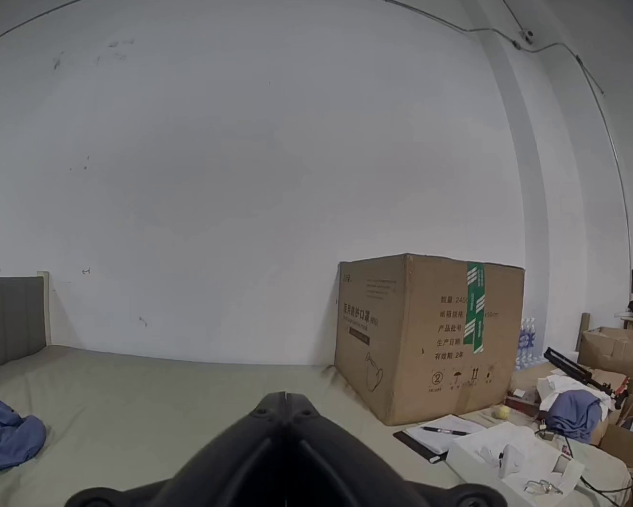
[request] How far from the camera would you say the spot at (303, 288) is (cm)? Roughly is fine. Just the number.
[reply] 126
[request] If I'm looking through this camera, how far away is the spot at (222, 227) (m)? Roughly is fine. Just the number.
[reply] 1.20
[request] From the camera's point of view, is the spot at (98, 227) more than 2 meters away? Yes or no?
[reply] No
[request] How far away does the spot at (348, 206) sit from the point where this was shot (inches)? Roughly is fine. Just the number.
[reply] 53
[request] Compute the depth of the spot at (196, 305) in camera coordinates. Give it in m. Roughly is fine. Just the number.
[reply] 1.14
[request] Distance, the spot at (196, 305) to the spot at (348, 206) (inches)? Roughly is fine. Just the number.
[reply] 34
